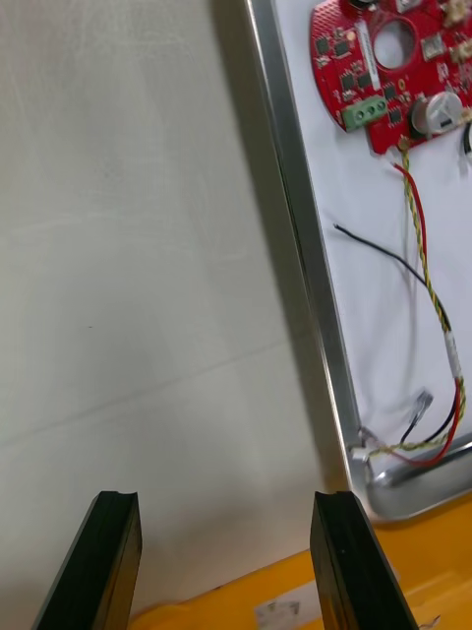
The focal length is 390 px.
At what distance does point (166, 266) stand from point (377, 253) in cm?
11.5

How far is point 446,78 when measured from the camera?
0.180 m

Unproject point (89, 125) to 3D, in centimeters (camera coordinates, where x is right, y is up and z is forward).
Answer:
(-6.0, 8.3, 16.9)

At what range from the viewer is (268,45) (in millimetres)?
165

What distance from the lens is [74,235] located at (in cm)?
18.1

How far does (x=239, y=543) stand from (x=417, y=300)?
19.9cm

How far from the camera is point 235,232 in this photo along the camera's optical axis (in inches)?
7.75

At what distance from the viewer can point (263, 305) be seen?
0.213 m

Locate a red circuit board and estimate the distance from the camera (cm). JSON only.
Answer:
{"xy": [388, 69], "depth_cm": 17.8}

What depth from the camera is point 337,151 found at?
192 millimetres

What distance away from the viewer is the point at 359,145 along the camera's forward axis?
19.3 centimetres

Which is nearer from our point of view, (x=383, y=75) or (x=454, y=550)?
(x=383, y=75)

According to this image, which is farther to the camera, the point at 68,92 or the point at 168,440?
the point at 168,440

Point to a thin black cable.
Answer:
(382,249)

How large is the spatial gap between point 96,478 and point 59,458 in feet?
0.083

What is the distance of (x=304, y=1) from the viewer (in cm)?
16.9

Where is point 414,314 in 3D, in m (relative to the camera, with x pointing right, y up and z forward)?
(0.111, 0.000, 0.230)

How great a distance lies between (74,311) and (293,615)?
0.224 metres

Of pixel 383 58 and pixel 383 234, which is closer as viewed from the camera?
pixel 383 58
